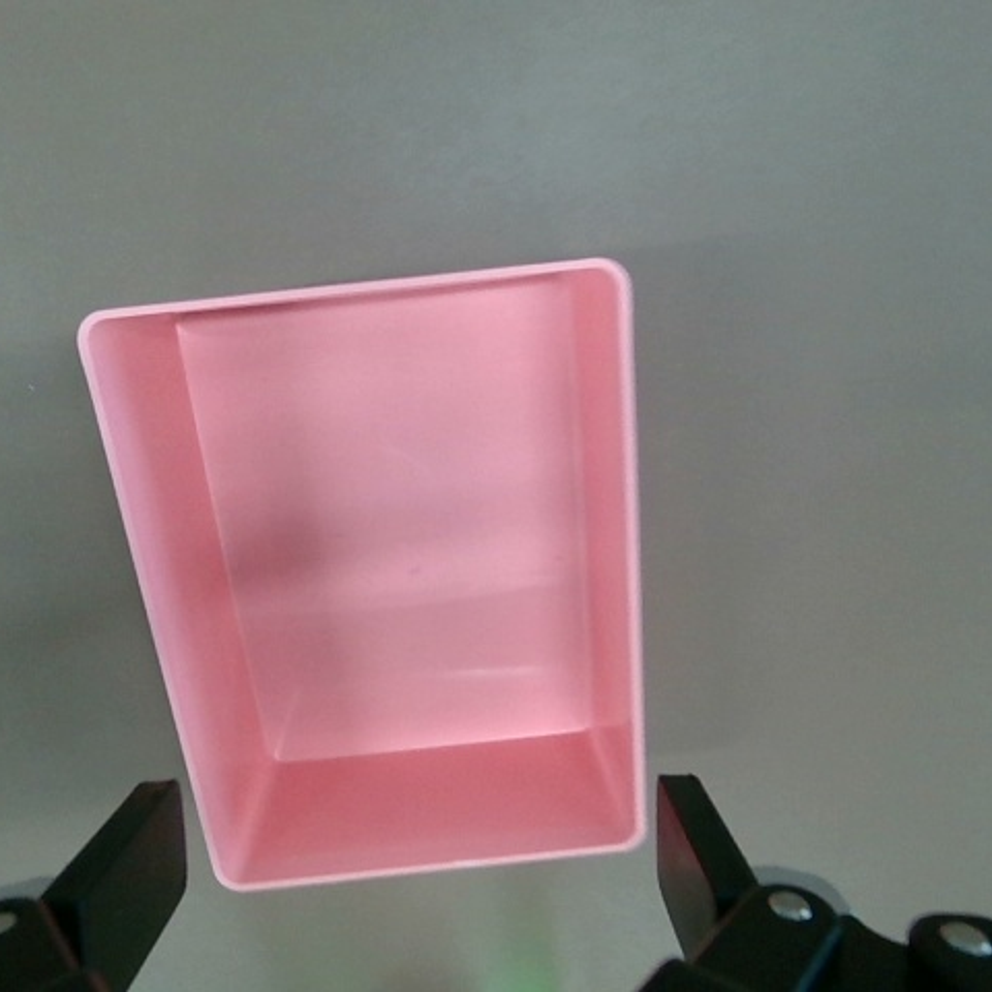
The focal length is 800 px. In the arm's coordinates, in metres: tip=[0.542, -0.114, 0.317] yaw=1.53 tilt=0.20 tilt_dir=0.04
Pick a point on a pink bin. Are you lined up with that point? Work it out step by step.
Pink bin: pixel (375, 476)
Spot straight below the gripper: (439, 431)
Gap right in the picture ≈ -0.039 m
Gap up in the picture ≈ -0.027 m
Picture right, in the arm's axes = (cos(yaw), sin(yaw)) = (cos(1.53), sin(1.53)) = (0.041, 0.999)
Picture up, in the arm's axes = (-sin(yaw), cos(yaw)) = (-0.999, 0.041)
Move = gap right × picture right + gap up × picture up = -0.039 × (0.041, 0.999) + (-0.027) × (-0.999, 0.041) = (0.025, -0.040) m
Target = tip + move = (0.542, -0.114) + (0.025, -0.040) = (0.567, -0.154) m
Distance to move = √(0.025² + (-0.040)²) = 0.047 m
Lined up (within 0.02 m)? 0.047 ≥ 0.02, so no
